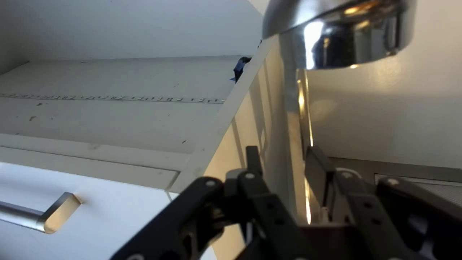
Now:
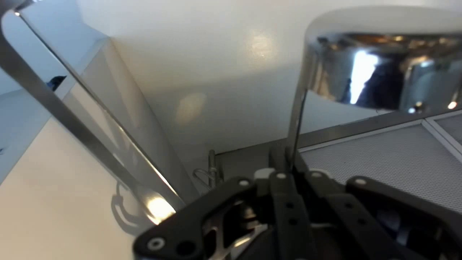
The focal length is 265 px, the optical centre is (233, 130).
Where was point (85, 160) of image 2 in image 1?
[254, 128]
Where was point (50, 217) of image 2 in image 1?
[238, 160]
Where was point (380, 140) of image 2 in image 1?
out of view
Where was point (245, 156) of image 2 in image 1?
[350, 168]
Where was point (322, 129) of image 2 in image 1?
[439, 167]
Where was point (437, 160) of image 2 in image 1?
out of view
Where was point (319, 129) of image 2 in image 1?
[436, 166]
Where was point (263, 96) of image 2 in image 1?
[391, 118]
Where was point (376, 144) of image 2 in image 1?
out of view
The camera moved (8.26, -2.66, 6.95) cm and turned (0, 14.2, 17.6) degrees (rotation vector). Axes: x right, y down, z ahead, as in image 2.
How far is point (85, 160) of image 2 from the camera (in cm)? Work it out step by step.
Match in image 1: (254, 128)
Lens distortion: small
Without the rotation = (254, 128) rotated by (0, -14.2, -17.6) degrees = (187, 132)
Parallax in x = 187 - 85 = 102 px
Pixels from centre = 187 - 233 = -46 px
Depth = (focal length * move right - pixels from centre * move ahead) / parallax = (265 * 8.26 - (-46) * 6.95) / 102 = (2188.9 - (-319.7)) / 102 = 2508.6 / 102 = 24.6 cm
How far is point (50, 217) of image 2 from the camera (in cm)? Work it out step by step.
Match in image 1: (238, 160)
Lens distortion: small
Without the rotation = (238, 160) rotated by (0, -14.2, -17.6) degrees = (182, 168)
Parallax in x = 182 - 50 = 132 px
Pixels from centre = 182 - 233 = -51 px
Depth = (focal length * move right - pixels from centre * move ahead) / parallax = (265 * 8.26 - (-51) * 6.95) / 132 = (2188.9 - (-354.45)) / 132 = 2543.35 / 132 = 19.3 cm
